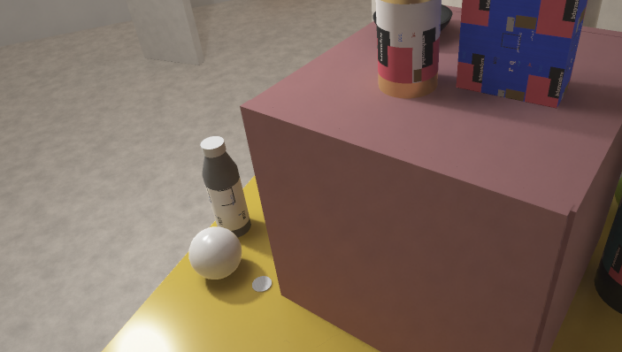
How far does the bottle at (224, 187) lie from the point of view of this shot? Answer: 0.674 m.
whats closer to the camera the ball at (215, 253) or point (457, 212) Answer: The nearer one is point (457, 212).
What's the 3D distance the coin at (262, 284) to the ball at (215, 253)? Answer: Best guess: 0.073 m.
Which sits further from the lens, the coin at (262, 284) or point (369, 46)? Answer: The coin at (262, 284), it's more distant.
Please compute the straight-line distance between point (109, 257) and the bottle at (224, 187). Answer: 1.317 m
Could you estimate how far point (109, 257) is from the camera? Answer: Roughly 1.819 m from the viewpoint.
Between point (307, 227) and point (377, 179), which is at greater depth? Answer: I think point (307, 227).
